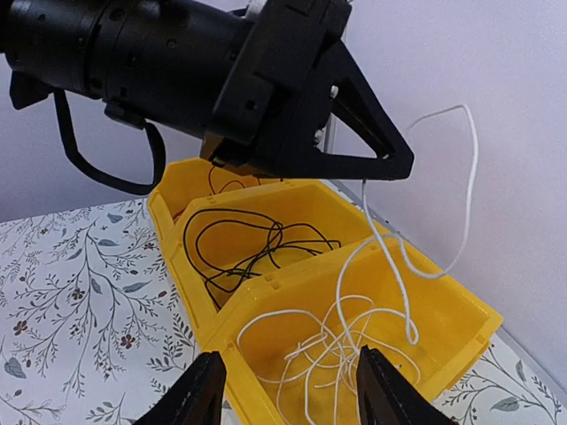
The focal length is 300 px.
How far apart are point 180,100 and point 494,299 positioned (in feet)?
1.192

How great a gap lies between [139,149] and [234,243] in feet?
0.890

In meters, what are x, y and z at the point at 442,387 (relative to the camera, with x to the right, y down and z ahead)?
(0.086, 0.096, 0.130)

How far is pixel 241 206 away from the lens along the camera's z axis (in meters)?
0.293

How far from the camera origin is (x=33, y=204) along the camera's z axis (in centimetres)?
41.3

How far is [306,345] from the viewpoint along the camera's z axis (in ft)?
0.772

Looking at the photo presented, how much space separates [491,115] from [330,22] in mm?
268

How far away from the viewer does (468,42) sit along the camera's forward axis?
0.259m

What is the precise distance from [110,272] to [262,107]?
0.300 metres

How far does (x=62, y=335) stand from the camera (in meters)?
0.212

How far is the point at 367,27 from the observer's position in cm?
40.6

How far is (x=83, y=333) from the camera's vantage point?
22.0 cm

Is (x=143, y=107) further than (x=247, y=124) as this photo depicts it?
Yes

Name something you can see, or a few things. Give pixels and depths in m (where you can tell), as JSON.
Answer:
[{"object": "table", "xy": [80, 266], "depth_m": 0.295}, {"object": "black cable", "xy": [240, 243]}]

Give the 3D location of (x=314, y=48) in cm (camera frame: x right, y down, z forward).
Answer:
(0.9, -5.1, 8.5)

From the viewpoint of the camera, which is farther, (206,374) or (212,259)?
(212,259)

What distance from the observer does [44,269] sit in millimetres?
279

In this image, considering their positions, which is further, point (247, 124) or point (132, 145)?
point (132, 145)
